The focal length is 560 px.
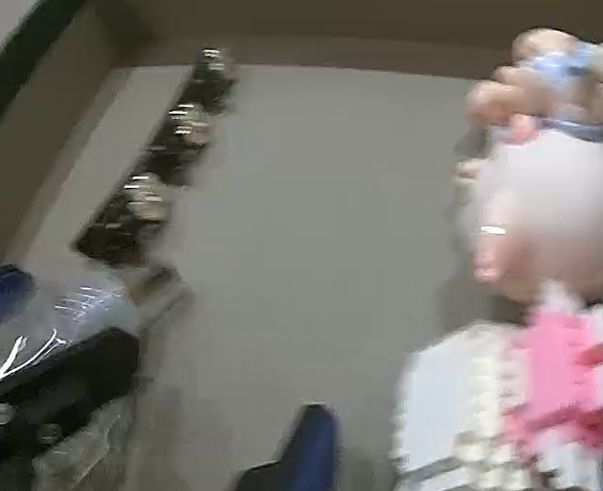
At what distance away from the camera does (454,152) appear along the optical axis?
0.164 meters

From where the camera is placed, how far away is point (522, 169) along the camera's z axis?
10.4 cm

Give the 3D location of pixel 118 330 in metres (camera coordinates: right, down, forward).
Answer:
(-0.048, 0.021, 0.141)

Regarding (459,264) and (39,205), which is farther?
(39,205)

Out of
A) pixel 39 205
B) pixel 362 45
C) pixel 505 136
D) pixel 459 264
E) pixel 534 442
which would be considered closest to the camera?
pixel 534 442

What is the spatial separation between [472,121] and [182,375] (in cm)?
11.5

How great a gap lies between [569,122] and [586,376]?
53 mm

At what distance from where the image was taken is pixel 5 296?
0.167 metres

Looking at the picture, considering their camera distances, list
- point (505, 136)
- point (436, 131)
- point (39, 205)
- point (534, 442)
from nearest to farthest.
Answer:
point (534, 442) → point (505, 136) → point (436, 131) → point (39, 205)

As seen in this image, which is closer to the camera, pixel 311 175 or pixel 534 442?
pixel 534 442

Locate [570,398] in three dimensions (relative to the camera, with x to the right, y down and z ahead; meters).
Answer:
(0.041, 0.024, 0.078)

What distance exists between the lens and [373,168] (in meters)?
0.171

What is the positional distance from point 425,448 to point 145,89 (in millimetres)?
197

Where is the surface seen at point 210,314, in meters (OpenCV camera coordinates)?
(-0.027, 0.020, 0.165)

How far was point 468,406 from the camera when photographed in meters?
0.092

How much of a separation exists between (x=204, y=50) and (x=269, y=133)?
1.78 inches

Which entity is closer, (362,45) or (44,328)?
(44,328)

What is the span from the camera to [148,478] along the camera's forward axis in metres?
0.147

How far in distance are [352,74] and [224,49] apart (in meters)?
0.059

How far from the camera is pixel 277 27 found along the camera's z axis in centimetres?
20.5

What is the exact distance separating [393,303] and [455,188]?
39 mm

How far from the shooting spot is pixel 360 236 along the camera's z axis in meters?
0.160

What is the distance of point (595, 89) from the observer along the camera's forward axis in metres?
0.099
